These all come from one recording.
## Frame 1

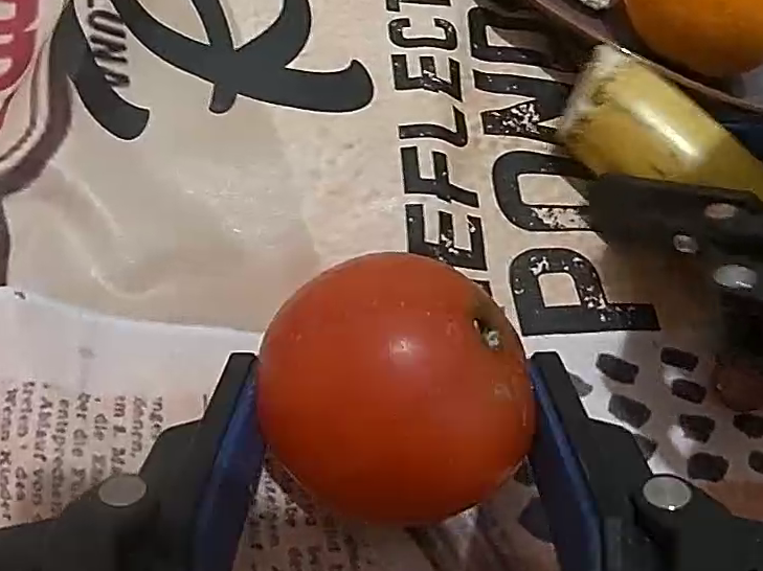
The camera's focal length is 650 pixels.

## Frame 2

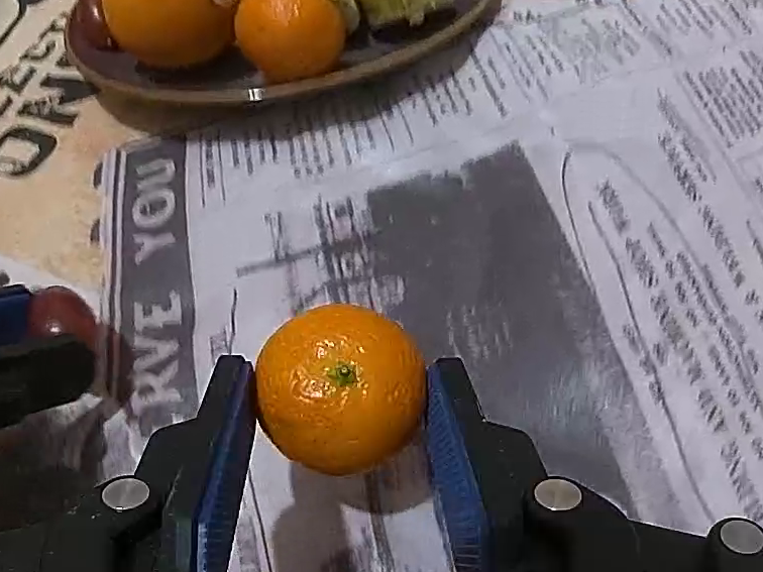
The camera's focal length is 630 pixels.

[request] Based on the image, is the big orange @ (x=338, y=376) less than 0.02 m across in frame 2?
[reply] No.
